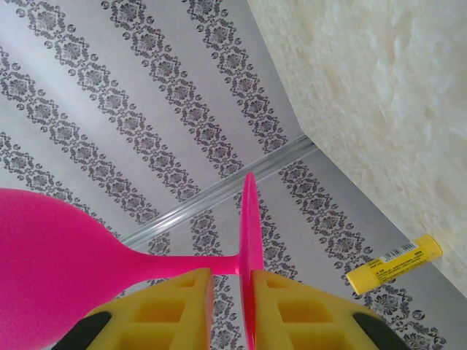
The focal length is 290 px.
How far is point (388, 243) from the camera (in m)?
0.482
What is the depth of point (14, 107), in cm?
58.9
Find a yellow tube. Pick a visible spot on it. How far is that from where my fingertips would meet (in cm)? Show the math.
Where the fingertips would meet: pixel (231, 282), depth ≈ 9.4 cm
Yellow tube: pixel (419, 251), depth ≈ 31.8 cm
Ahead = object depth - fingertip depth = 31.8 - 9.4 = 22.4 cm
Right of the fingertips ≈ 21.3 cm
Down from the fingertips ≈ 4.9 cm
Distance = √(ahead² + right² + down²) = √(22.4² + 21.3² + 4.9²) = 31.3 cm
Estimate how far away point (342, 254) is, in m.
0.508
